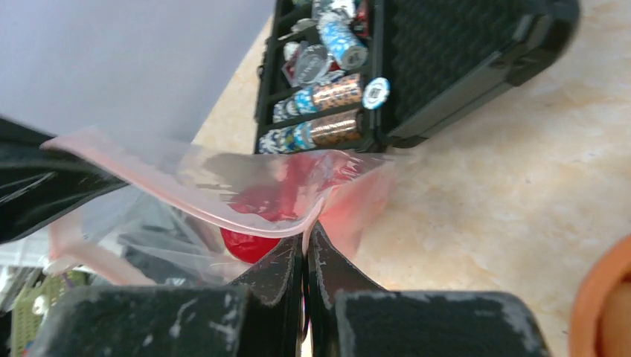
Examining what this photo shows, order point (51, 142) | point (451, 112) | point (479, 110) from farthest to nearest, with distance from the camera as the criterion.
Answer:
point (479, 110)
point (451, 112)
point (51, 142)

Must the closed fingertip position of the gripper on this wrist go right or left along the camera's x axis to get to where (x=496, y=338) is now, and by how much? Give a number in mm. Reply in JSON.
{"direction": "right", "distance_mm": 22}

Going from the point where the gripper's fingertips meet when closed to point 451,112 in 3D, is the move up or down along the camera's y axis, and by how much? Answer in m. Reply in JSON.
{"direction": "up", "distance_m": 0.081}

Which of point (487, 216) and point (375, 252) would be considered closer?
point (487, 216)

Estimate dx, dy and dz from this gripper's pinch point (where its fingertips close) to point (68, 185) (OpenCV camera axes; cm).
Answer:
(-12.3, -1.8, 1.4)

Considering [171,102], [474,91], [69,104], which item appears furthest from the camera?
[171,102]

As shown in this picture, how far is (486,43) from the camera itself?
25.1cm

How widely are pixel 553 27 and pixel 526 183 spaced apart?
0.182 metres

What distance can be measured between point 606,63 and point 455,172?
0.173 m

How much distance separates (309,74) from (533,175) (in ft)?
1.007

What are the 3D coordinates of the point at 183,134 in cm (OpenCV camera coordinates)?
(-31.9, -11.2, 77.3)

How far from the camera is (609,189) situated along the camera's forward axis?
28.7 cm

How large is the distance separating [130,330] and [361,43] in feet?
1.462

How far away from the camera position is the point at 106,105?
25.20 inches

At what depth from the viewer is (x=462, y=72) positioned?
27.5cm

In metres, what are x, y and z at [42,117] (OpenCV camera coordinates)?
(-0.506, -0.116, 0.588)

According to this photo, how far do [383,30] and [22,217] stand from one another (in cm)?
40.6

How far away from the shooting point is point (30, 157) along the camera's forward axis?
14.7cm

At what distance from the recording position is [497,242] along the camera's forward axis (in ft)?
1.076

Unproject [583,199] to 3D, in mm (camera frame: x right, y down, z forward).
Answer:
(249, 18, 296)

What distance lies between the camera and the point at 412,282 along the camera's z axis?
36.7 cm

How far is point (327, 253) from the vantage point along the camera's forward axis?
0.100m

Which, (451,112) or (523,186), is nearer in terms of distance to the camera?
(451,112)

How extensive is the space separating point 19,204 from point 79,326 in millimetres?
183

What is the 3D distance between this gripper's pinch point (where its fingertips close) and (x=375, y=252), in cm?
27.5

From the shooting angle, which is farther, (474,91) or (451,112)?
(451,112)

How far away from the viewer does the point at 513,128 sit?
1.138 ft
